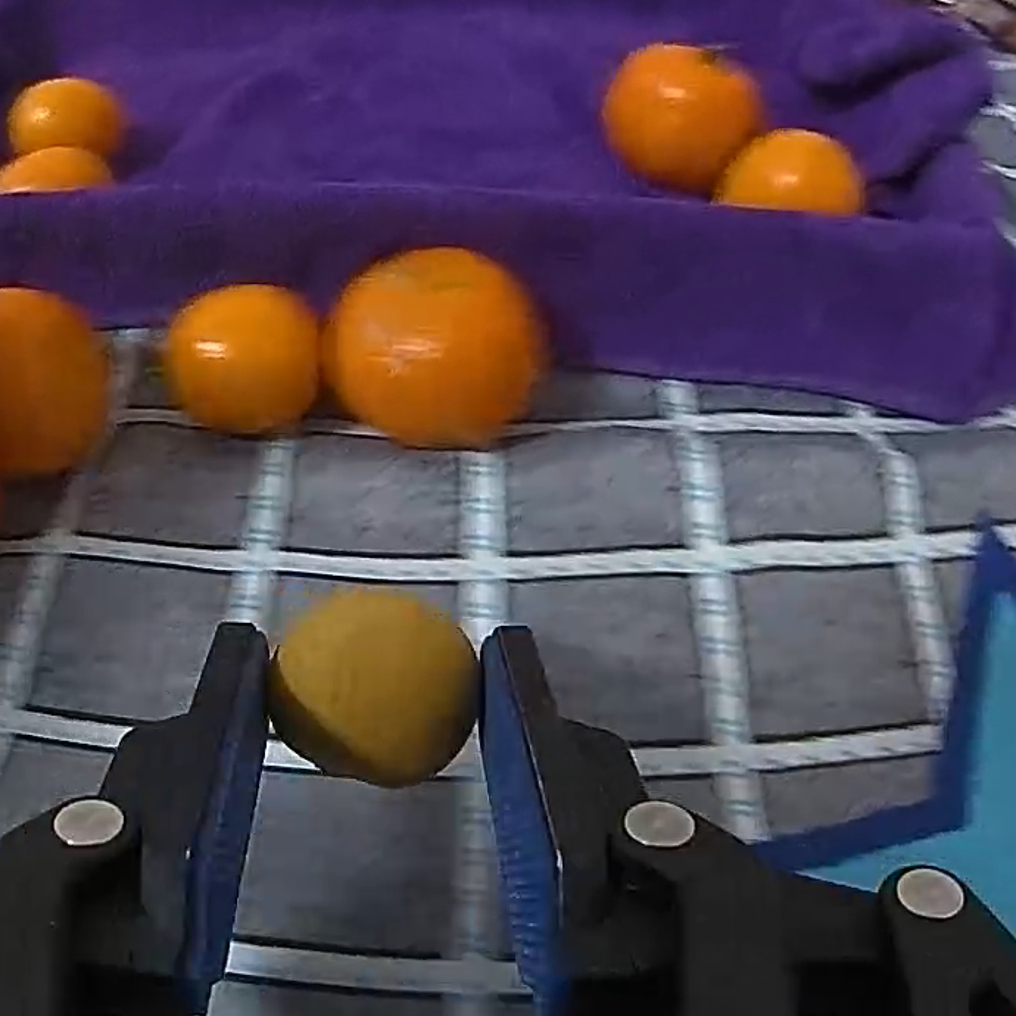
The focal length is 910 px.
closest to cam between the yellow fruit at (x=376, y=679) and the towel at (x=336, y=100)? Answer: yellow fruit
In this image, is the round orange fruit at (x=433, y=346) narrower than 9.6 centimeters? (yes/no) Answer: Yes.
In this picture, how far from the camera is the grey checked cloth at (x=736, y=600) in centimeters? Answer: 15.4
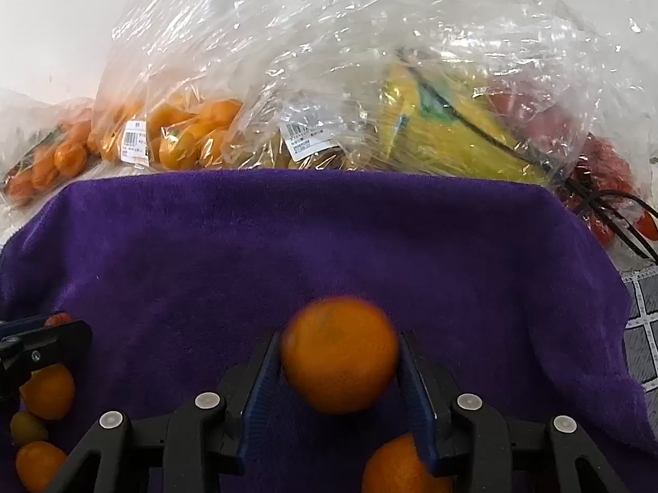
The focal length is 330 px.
In this image, is the round orange at (x=339, y=345) narrower than 2 centimeters? (yes/no) Answer: No.
In this picture, how far from the camera is the round orange at (x=339, y=345) in centimeters? Answer: 9.7
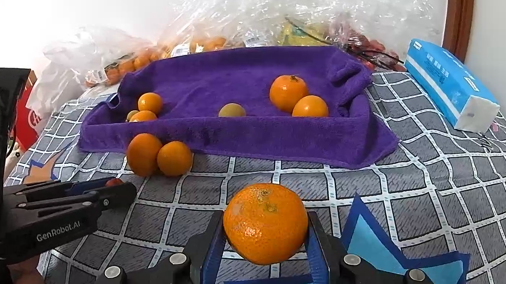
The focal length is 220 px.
In this picture, how far from the camera is the round orange at (x=265, y=217) in centimeters? Answer: 9.5
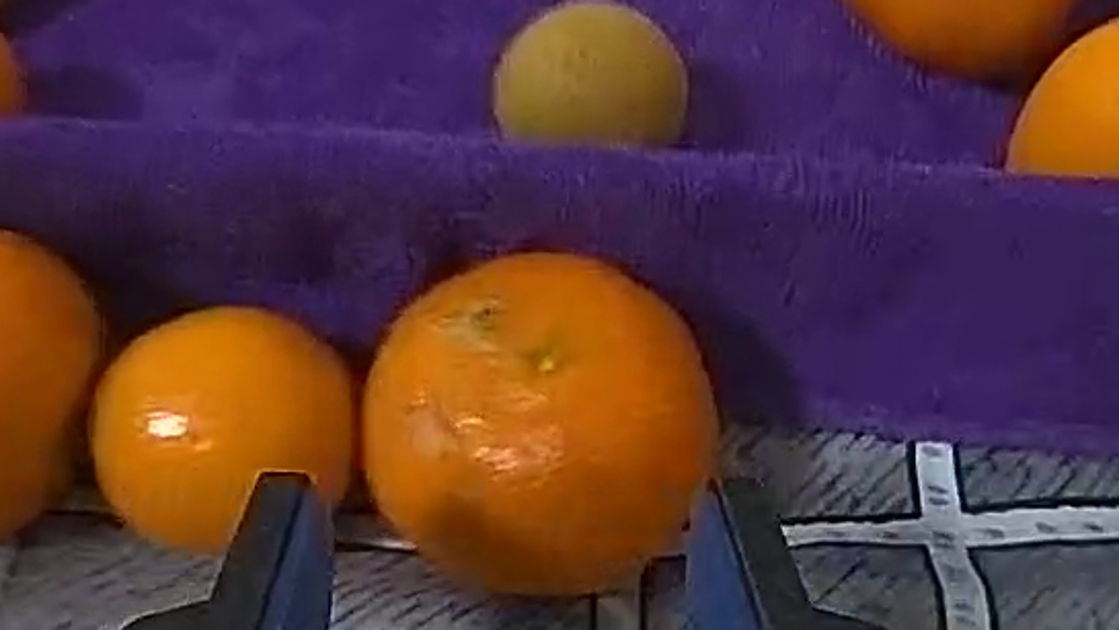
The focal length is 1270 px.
In this picture, how far from the camera is the yellow-green fruit at (x=592, y=68) in centimeters? Answer: 18.1
